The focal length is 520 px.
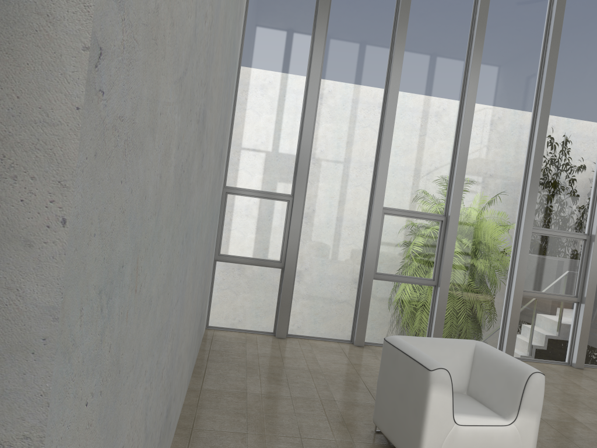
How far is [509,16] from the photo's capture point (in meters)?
6.06

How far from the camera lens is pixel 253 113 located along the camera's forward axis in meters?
5.81

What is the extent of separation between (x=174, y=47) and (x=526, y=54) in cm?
574

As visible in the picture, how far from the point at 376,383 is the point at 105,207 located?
13.8ft

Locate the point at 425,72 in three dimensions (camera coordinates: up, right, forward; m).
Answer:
(1.75, 1.47, 5.99)

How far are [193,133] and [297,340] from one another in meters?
4.06

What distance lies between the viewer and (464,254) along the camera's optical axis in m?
6.16

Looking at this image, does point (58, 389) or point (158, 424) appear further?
point (158, 424)

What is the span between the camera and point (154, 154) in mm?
1365

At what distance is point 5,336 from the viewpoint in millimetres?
761

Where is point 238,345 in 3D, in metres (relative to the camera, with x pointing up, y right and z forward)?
(-1.26, -0.62, 5.36)

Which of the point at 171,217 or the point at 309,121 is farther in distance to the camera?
the point at 309,121

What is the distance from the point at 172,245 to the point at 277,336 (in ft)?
13.3

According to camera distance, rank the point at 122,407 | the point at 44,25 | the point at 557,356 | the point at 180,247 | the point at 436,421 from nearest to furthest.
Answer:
the point at 44,25, the point at 122,407, the point at 180,247, the point at 436,421, the point at 557,356

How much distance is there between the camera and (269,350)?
5.31 metres

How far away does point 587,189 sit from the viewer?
627 centimetres

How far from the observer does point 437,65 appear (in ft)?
19.7

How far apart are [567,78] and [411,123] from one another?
1.99m

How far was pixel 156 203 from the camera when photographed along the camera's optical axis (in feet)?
4.92

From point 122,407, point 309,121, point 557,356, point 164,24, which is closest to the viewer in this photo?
point 164,24

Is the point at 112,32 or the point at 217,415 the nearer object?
the point at 112,32

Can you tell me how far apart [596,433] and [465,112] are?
3.49 m

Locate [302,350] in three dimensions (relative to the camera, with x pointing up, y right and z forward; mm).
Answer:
(-1340, 40, 5491)
